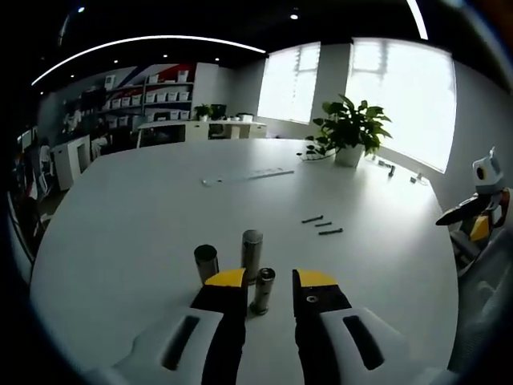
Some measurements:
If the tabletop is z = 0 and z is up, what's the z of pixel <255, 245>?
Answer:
Pixel <255, 245> is 61 mm above the tabletop.
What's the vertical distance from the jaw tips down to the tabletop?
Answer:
The fingertips are 66 mm off the tabletop.
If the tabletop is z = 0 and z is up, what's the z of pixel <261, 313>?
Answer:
Measured up from the tabletop, pixel <261, 313> is at 0 mm.
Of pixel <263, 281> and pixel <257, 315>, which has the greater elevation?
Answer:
The one that's higher is pixel <263, 281>.
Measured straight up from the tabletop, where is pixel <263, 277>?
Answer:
Measured up from the tabletop, pixel <263, 277> is at 64 mm.
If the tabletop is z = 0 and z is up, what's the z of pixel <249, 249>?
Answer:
Measured up from the tabletop, pixel <249, 249> is at 55 mm.
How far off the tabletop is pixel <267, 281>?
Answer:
Pixel <267, 281> is 62 mm above the tabletop.
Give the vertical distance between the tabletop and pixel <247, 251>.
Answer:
Measured up from the tabletop, pixel <247, 251> is at 52 mm.
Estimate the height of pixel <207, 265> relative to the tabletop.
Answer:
Measured up from the tabletop, pixel <207, 265> is at 59 mm.
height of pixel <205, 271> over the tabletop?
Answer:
Relative to the tabletop, the height of pixel <205, 271> is 51 mm.
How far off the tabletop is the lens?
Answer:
The camera is 169 mm above the tabletop.
